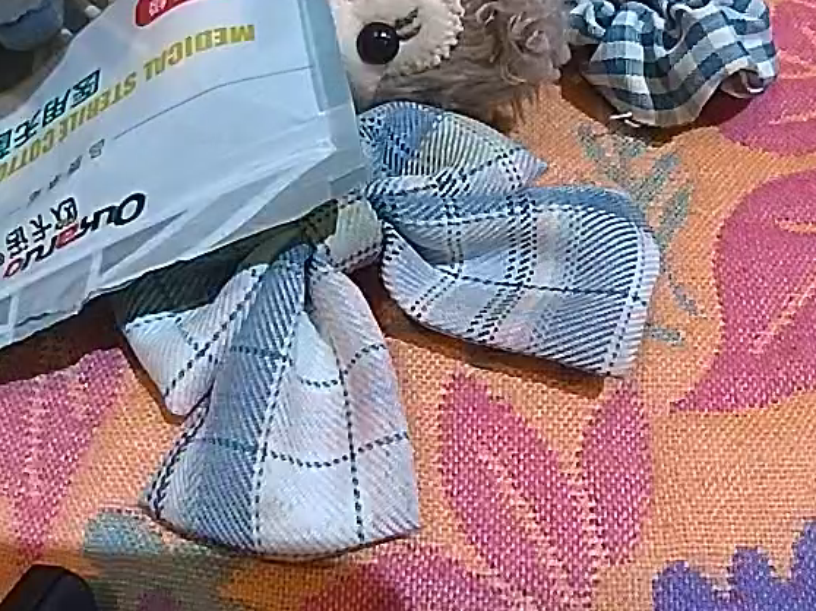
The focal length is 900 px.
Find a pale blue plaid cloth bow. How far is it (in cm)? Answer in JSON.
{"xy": [290, 458], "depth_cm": 10.7}
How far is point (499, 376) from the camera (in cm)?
12.7
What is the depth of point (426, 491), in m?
0.12
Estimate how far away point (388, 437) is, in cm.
11.0
